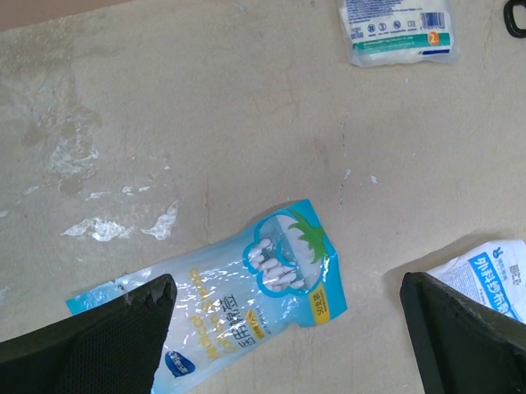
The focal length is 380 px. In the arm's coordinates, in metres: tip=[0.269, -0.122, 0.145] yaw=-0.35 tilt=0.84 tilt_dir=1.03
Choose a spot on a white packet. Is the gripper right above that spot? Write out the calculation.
White packet: at (398, 31)
Spot straight below the gripper: (267, 252)
Offset right in the image ~ 0.093 m
Offset up in the image ~ 0.159 m
Image right, in the arm's axes = (cos(yaw), sin(yaw)) = (cos(-0.35), sin(-0.35)) = (0.939, -0.343)
Image up, in the arm's axes = (-sin(yaw), cos(yaw)) = (0.343, 0.939)
Move = offset right * image right + offset up * image up = 0.093 * (0.939, -0.343) + 0.159 * (0.343, 0.939) = (0.142, 0.117) m
Goal = tip + move = (0.269, -0.122) + (0.142, 0.117) = (0.411, -0.005) m
Length of the move = sqrt(0.142**2 + 0.117**2) = 0.184 m
Lined up (within 0.02 m)? 0.184 >= 0.02, so no
